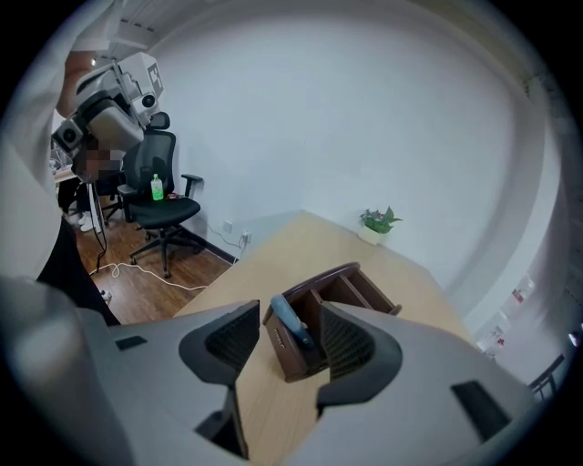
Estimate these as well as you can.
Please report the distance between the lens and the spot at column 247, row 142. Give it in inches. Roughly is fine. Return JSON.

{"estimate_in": 31}

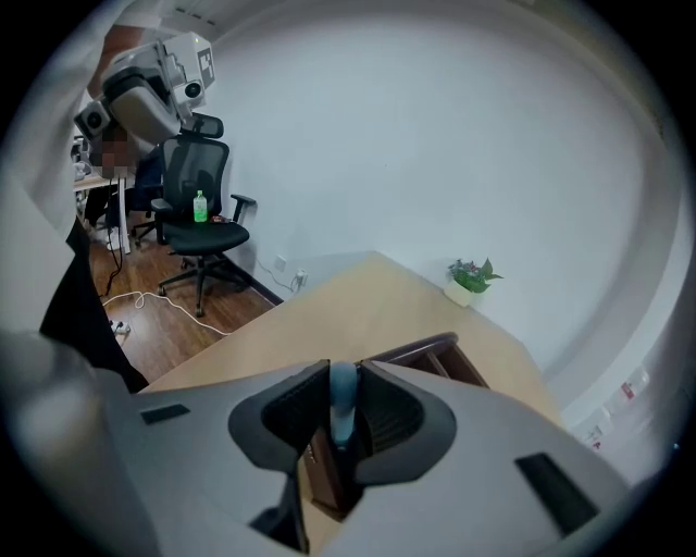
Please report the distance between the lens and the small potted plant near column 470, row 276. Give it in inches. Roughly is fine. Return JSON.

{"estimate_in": 22}

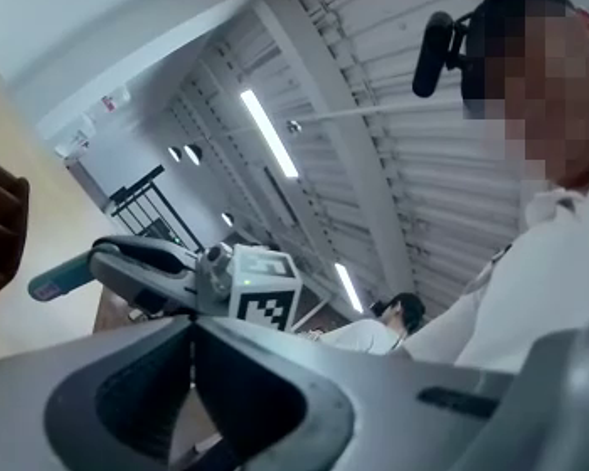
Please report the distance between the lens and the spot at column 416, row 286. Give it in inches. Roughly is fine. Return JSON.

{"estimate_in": 150}

